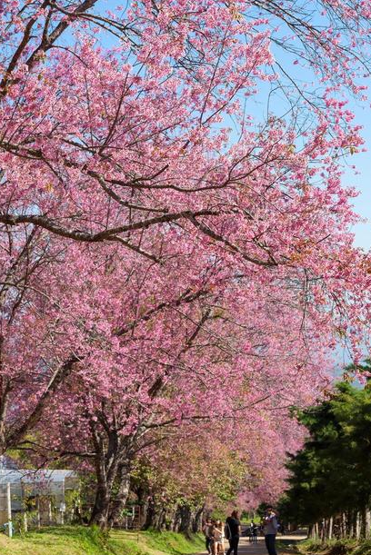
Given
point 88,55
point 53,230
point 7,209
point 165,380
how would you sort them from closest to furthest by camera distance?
point 53,230 → point 88,55 → point 7,209 → point 165,380

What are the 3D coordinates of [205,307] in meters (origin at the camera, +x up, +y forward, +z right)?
(-0.73, 24.38, 0.48)

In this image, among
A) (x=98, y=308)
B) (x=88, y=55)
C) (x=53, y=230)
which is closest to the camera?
(x=53, y=230)

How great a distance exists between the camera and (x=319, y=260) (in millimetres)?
10820

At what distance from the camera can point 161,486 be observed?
141 feet

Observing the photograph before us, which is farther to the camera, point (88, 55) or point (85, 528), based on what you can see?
point (85, 528)

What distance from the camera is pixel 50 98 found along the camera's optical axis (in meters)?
10.9

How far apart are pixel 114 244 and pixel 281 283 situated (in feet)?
12.5

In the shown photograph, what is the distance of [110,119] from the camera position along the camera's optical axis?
1144 centimetres

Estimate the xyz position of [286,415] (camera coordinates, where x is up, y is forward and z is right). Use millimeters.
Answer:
(-5137, 37383, 3778)

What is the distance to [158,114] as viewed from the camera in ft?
39.6

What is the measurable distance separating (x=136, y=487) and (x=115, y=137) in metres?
38.2

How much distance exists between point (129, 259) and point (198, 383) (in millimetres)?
4928

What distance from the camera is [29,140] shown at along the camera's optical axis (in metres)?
10.8

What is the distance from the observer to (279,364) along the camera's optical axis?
30.2 meters

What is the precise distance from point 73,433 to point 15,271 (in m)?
12.9

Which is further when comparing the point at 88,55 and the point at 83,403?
the point at 83,403

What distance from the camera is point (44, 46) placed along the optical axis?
1194 cm

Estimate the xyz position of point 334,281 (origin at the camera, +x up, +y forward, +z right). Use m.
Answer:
(-0.04, 10.89, 1.63)

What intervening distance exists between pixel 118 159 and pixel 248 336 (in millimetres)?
16633

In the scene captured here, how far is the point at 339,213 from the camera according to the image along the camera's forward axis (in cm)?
1193

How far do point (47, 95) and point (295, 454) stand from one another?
47.4 m

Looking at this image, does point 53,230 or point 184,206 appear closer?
point 53,230
